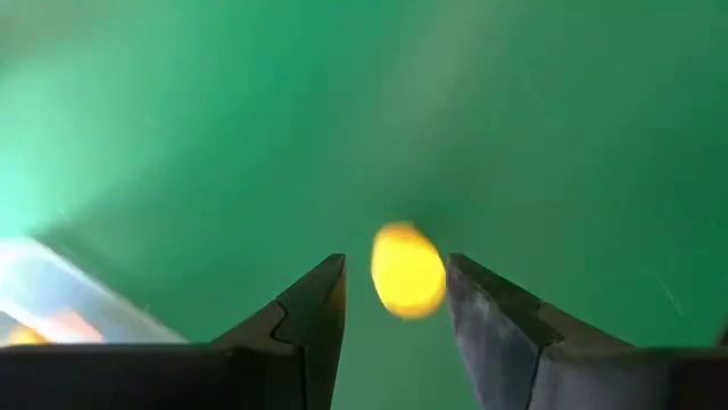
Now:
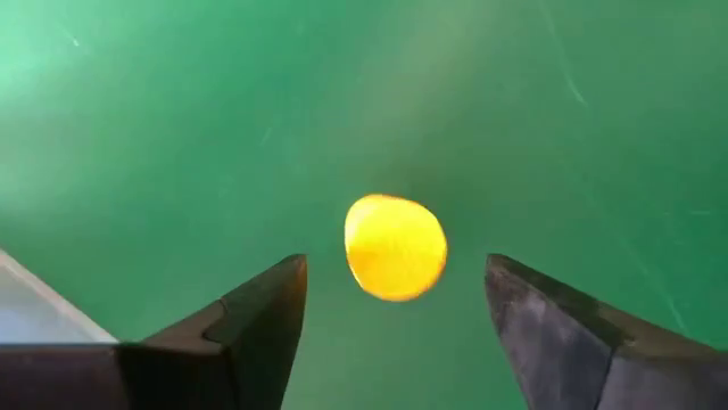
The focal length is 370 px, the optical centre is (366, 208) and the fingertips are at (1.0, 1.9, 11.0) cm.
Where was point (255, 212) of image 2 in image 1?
[304, 247]
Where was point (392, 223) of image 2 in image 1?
[404, 250]
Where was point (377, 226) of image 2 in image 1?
[393, 252]
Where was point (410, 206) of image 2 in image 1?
[416, 235]
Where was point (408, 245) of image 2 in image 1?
[416, 270]
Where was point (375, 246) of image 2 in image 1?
[393, 271]
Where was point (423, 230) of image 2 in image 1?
[426, 257]
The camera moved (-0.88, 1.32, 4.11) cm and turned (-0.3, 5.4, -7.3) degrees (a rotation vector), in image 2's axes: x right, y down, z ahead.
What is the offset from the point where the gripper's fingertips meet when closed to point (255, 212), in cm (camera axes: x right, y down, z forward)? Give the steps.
In image 1: (304, 247)
Lens distortion: small
Corrected for the turn = (304, 247) rotated by (0.3, -5.4, 7.3) degrees = (263, 235)
Shift in y = 235 - 212 = 23 px
Pixels from centre = 235 - 208 = 27 px
Depth = (focal length · move down - pixels from centre · move ahead) / shift = (370 · 1.32 - 27 · 4.11) / 23 = (488.4 - 110.97) / 23 = 377.43 / 23 = 16.4 cm
Right of the camera = (x - centre x) · depth / focal length = (255 - 366) · 16.4 / 370 = -4.9 cm
Down from the camera = (y - centre y) · depth / focal length = (212 - 208) · 16.4 / 370 = 0.2 cm
Offset = (right, down, depth) - fingertips = (-4.9, 0.2, 16.4) - (1.0, 1.9, 11.0) = (-5.9, -1.7, 5.4) cm
Would closing now pinch that exact spot? no
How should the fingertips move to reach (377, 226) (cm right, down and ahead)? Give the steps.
In image 1: (393, 252)
Lens distortion: small
Corrected for the turn = (393, 252) rotated by (0.3, -5.4, 7.3) degrees = (352, 251)
Shift in x = 352 - 377 = -25 px
Pixels from centre = 352 - 366 = -14 px
Depth = (focal length · move right - pixels from centre · move ahead) / shift = (370 · (-0.88) - (-14) · 4.11) / (-25) = (-325.6 - (-57.54)) / (-25) = -268.06 / (-25) = 10.7 cm
Right of the camera = (x - centre x) · depth / focal length = (377 - 366) · 10.7 / 370 = 0.3 cm
Down from the camera = (y - centre y) · depth / focal length = (226 - 208) · 10.7 / 370 = 0.5 cm
Offset = (right, down, depth) - fingertips = (0.3, 0.5, 10.7) - (1.0, 1.9, 11.0) = (-0.7, -1.4, -0.3) cm
Would closing now pinch that exact spot? maybe
